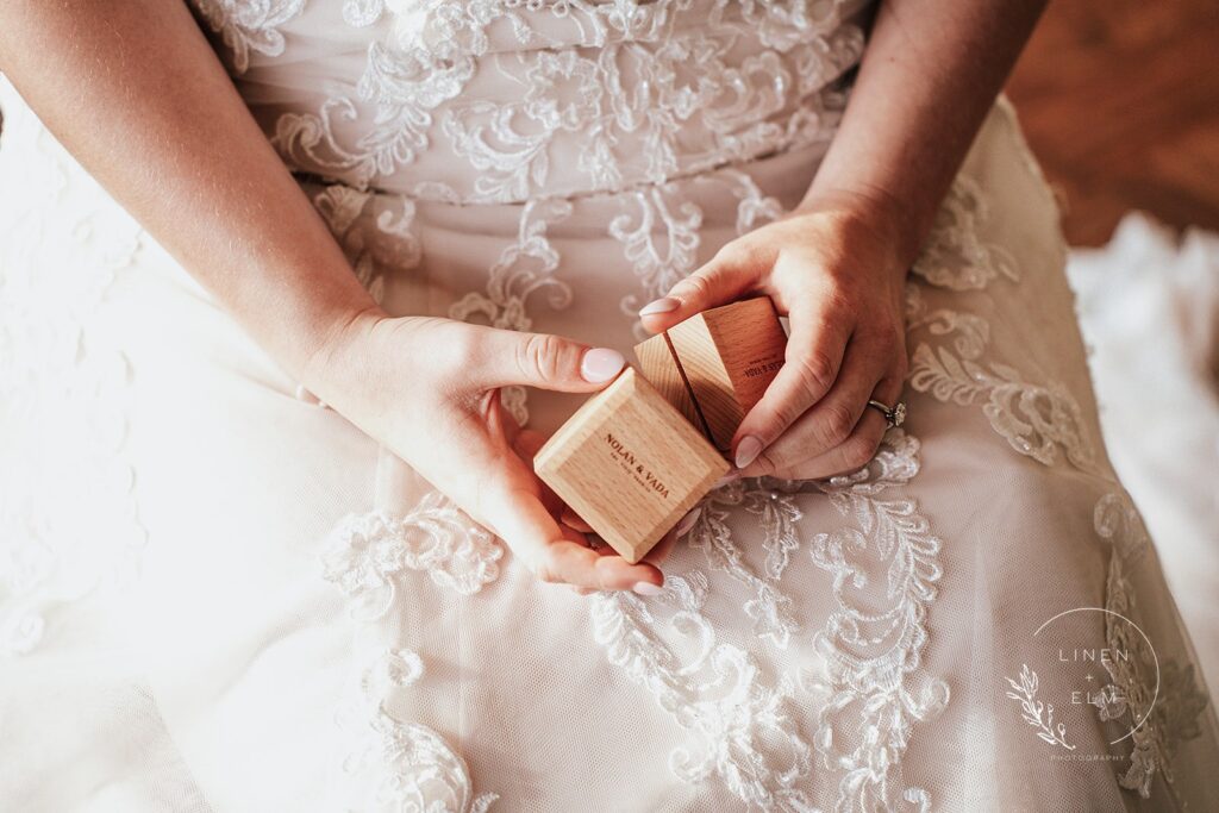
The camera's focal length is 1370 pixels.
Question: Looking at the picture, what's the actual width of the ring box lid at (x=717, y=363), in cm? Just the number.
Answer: 4.6

